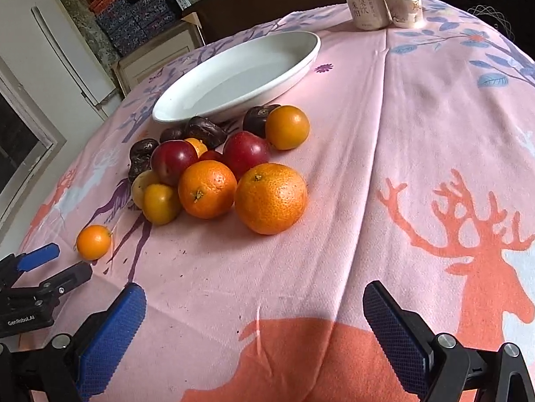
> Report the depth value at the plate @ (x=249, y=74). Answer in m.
0.370m
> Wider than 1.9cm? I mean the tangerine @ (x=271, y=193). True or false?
true
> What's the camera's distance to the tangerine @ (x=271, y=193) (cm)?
15.6cm
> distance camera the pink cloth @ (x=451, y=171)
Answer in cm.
14.4cm
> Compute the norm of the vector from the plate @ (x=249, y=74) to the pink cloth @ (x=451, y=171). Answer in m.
0.319m
